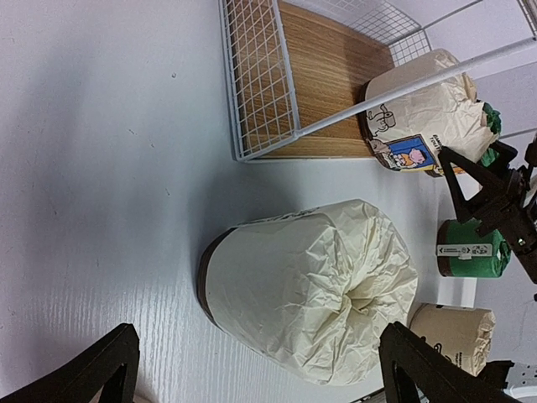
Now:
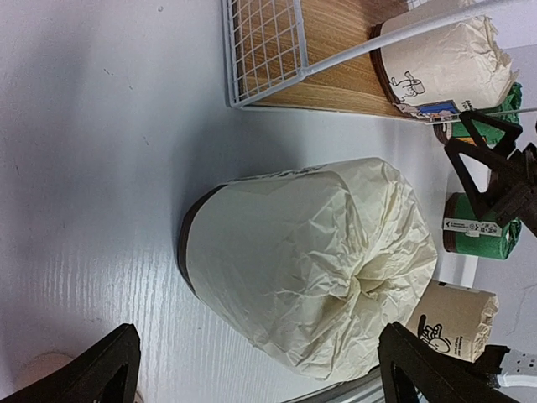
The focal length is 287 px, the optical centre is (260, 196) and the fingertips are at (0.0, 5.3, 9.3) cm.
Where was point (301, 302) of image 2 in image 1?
[303, 312]
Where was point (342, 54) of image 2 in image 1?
[331, 117]
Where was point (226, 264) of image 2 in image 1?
[242, 290]
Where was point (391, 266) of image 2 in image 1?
[377, 286]
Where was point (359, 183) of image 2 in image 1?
[344, 221]
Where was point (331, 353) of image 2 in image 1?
[331, 357]
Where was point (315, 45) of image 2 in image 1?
[306, 101]
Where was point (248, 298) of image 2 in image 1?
[262, 314]
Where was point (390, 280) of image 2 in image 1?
[378, 297]
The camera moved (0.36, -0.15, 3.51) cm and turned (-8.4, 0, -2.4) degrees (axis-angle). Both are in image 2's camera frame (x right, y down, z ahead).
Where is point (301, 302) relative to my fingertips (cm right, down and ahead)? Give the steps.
Match in image 1: (303, 312)
Lens distortion: too large to triangulate
Estimated depth ≈ 9.6 cm
Right of the camera ≈ 1.4 cm
Down from the camera ≈ 3.7 cm
Offset = (right, down, depth) - fingertips = (1.4, 3.7, 9.6) - (0.0, 5.3, 9.3) = (1.4, -1.6, 0.3) cm
Would closing now pinch that exact spot? maybe
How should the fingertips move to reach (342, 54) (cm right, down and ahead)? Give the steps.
Match in image 1: (331, 117)
Lens distortion: too large to triangulate
Estimated depth ≈ 10.8 cm
Right of the camera ≈ 3.5 cm
Down from the camera ≈ -6.0 cm
Offset = (right, down, depth) - fingertips = (3.5, -6.0, 10.8) - (0.0, 5.3, 9.3) = (3.5, -11.3, 1.5) cm
Would closing now pinch that exact spot? no
